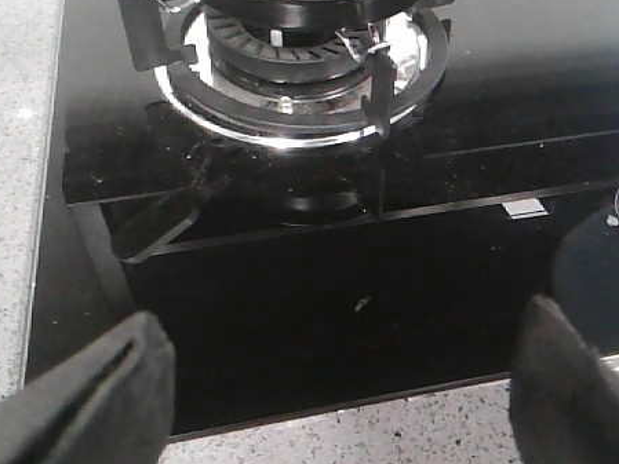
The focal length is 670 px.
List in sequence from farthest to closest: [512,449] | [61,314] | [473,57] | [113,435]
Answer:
[473,57], [61,314], [512,449], [113,435]

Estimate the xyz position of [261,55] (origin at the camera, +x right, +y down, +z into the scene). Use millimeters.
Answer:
(-27, -98, 377)

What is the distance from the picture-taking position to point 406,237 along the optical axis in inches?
13.26

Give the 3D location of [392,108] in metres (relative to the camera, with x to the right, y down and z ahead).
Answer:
(0.046, -0.069, 0.369)

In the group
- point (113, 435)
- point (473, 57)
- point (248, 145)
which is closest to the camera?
point (113, 435)

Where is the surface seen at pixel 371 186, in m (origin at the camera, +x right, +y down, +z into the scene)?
(0.033, -0.024, 0.359)

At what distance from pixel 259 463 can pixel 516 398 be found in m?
0.178

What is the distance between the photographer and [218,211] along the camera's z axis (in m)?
0.350

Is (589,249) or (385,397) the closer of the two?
(385,397)

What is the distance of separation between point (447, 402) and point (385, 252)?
0.266 ft

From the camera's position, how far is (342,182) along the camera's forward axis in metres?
0.362

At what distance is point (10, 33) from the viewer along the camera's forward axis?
0.457 m

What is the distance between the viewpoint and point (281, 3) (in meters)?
0.322

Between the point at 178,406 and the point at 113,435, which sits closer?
the point at 113,435

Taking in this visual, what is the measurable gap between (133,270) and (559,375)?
261 millimetres

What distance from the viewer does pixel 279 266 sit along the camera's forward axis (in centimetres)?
32.7

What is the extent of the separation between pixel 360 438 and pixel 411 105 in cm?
19.9

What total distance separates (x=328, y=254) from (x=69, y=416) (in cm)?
25.4

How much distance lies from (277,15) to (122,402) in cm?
27.1

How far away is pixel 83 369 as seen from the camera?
90 mm

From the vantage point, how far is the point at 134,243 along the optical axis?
1.111ft

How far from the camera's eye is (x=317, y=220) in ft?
1.131

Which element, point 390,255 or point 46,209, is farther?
point 46,209
